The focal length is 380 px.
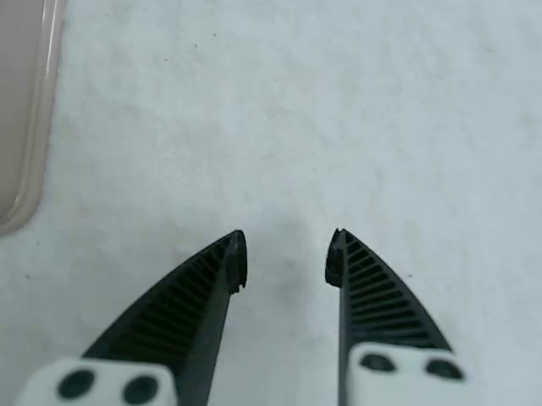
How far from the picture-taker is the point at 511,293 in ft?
0.743

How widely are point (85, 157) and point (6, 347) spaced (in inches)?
4.03

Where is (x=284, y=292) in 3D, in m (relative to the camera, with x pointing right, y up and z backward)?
(0.002, -0.049, -0.211)

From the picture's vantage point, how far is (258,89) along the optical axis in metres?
0.218

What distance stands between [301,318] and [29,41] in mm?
193

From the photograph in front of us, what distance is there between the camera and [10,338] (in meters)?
0.189

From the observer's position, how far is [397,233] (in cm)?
22.1

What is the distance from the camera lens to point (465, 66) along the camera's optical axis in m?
0.236

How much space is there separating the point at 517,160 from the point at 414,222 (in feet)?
0.252

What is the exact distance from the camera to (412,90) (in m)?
0.232

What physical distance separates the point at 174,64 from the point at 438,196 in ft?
0.553

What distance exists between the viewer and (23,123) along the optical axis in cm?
18.2

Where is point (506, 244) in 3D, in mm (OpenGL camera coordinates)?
(134, -25, -229)

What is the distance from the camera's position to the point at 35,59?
0.184m

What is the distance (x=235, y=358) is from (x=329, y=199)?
10.1 centimetres

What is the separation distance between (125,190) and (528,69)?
253 mm

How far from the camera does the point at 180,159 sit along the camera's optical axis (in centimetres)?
21.0

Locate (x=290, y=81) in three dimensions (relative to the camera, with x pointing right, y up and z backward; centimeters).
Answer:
(0.5, 7.0, -22.0)
